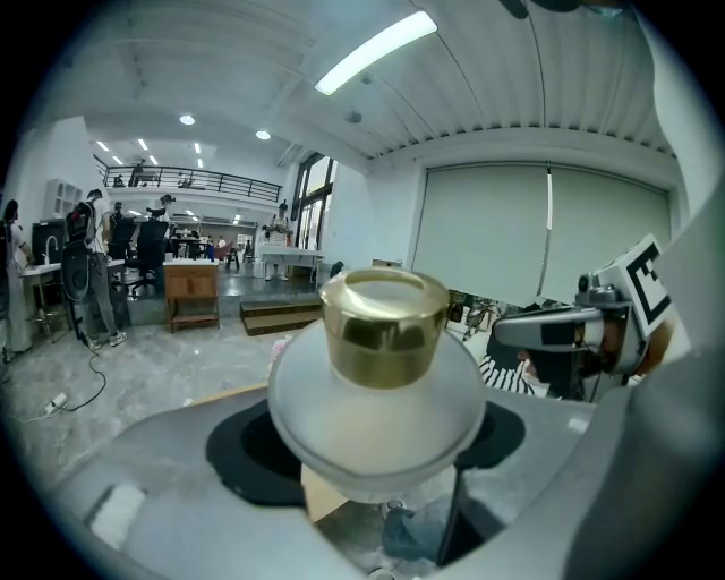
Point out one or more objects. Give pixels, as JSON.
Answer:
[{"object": "container", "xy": [382, 341]}]

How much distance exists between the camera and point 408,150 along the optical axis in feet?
6.69

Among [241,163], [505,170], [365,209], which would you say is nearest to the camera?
[505,170]

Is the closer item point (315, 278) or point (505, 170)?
point (505, 170)

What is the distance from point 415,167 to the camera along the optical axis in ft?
6.73

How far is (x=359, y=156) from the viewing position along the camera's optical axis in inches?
94.80

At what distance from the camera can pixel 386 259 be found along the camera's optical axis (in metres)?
2.51

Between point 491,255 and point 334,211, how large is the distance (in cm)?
288.5

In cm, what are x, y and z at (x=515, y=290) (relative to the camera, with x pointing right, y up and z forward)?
(167.0, 3.9, 156.1)

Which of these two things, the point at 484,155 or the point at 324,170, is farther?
the point at 324,170

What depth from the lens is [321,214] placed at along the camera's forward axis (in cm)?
388.3

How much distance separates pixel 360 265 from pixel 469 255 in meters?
1.66

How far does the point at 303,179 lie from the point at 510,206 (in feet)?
16.62

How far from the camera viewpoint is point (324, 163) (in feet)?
12.25

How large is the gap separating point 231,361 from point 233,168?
5123mm

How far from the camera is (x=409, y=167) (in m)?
2.11

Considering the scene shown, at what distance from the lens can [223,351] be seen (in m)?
1.24

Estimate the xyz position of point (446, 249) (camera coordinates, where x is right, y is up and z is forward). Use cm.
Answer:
(103.7, 57.3, 205.9)
